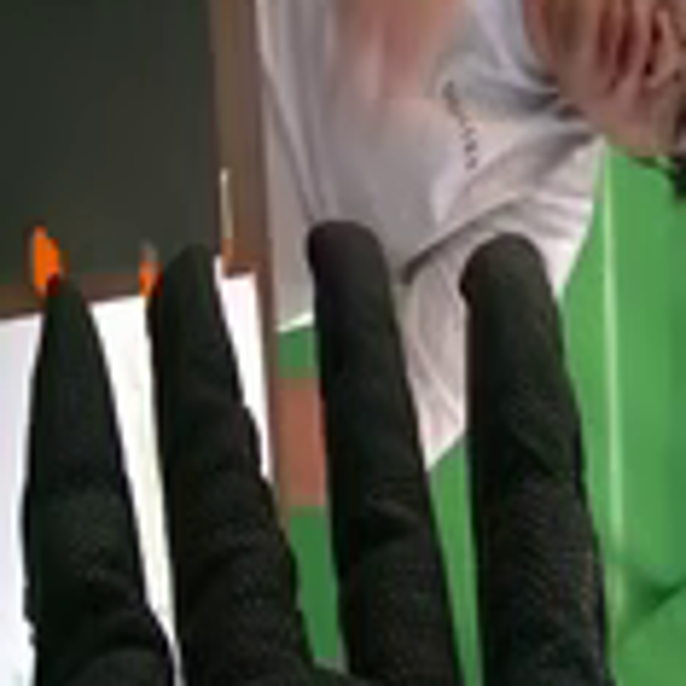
<question>Please report how much more distance separates the camera from the point at (630, 206) than from the point at (2, 421). Tell me briefly.</question>
<answer>4.1 ft more distance.</answer>
<question>Please report how much more distance separates the camera from the point at (630, 456) than from the point at (2, 61). Tell me briefly.</question>
<answer>4.1 ft more distance.</answer>
<question>Please report how much more distance separates the camera from the point at (683, 665) than from the point at (84, 124). Tell me briefly.</question>
<answer>3.9 ft more distance.</answer>
<question>I want to know how far the point at (648, 601) is from the camera. Tell me briefly.</question>
<answer>Around 4.7 ft.</answer>
